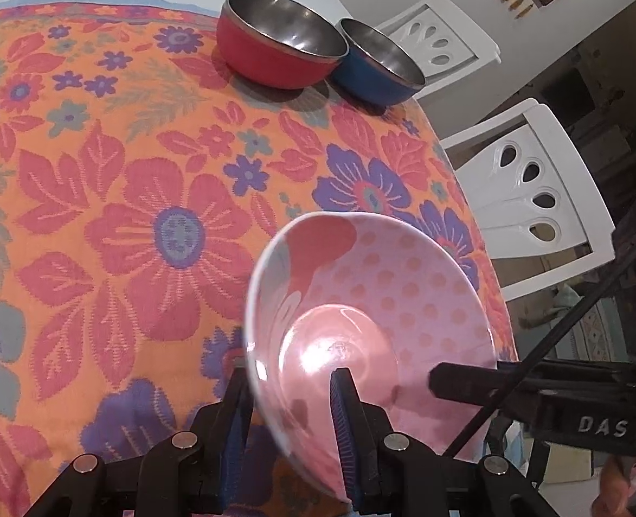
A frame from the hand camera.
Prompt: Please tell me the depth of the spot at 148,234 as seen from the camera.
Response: 16.4 centimeters

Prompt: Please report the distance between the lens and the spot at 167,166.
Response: 18.8 centimeters

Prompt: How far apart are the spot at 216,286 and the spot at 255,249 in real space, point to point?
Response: 3.6 centimeters

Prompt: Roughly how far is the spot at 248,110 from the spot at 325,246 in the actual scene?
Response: 15.6 centimeters

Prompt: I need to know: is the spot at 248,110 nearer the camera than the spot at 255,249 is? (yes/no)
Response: no

